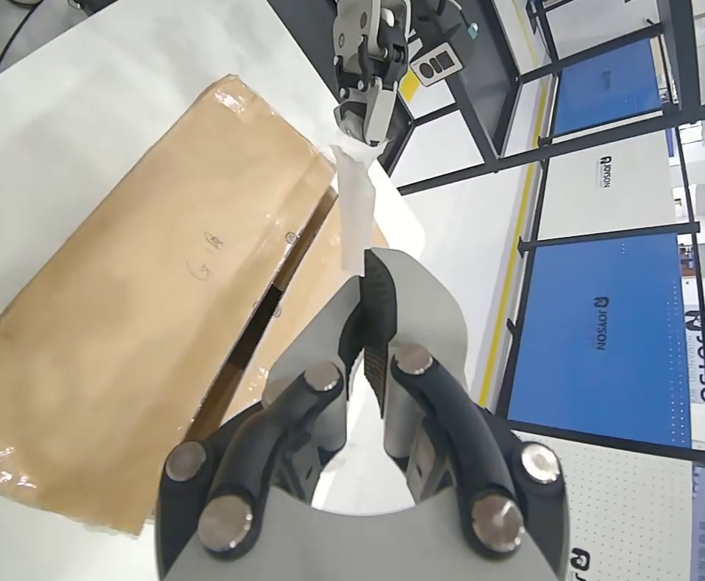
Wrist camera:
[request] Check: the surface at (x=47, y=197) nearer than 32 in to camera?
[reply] yes
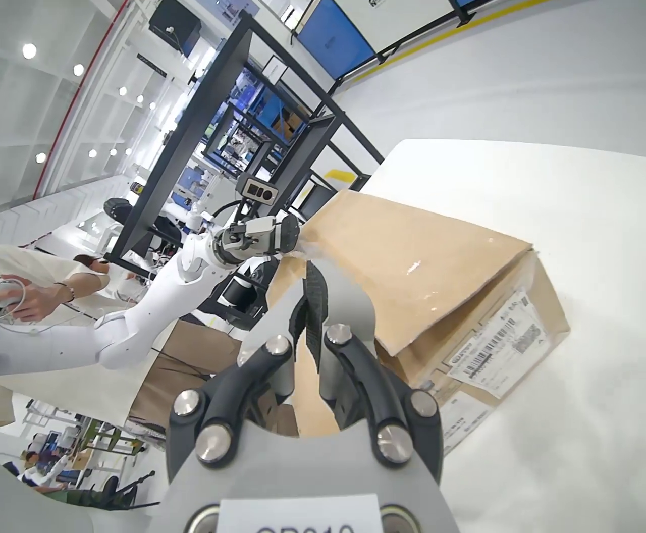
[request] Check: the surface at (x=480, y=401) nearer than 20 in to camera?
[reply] yes
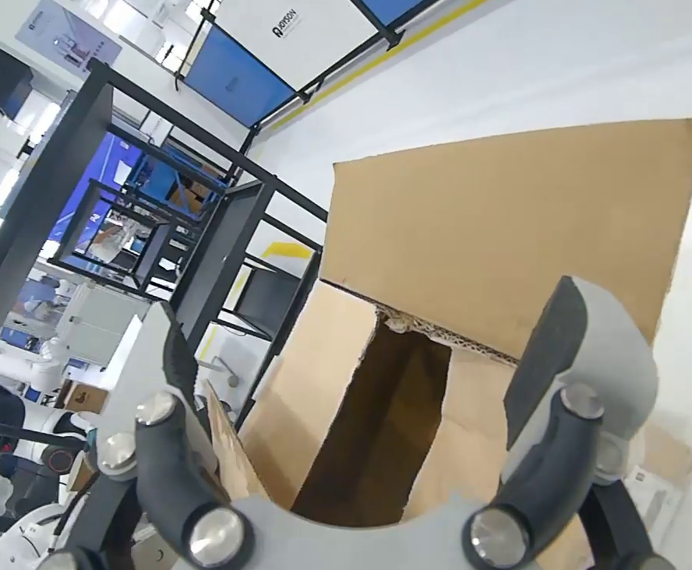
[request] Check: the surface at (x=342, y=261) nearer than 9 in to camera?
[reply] no
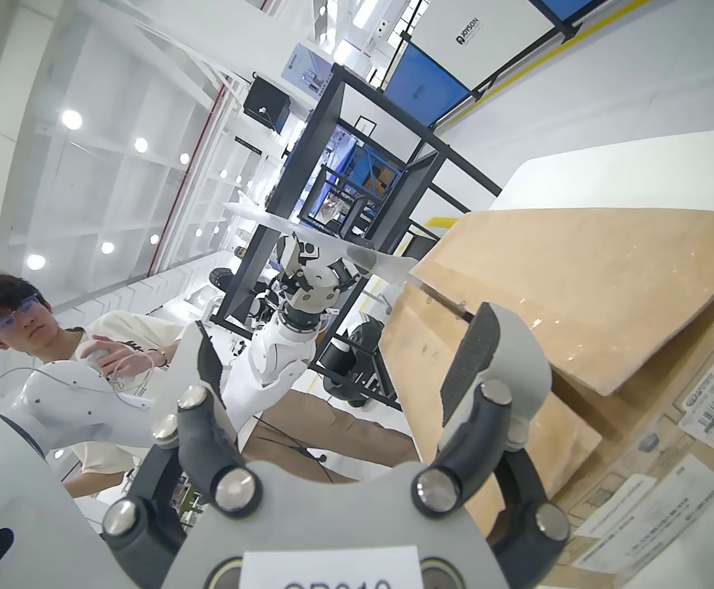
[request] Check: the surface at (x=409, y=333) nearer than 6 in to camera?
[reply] no
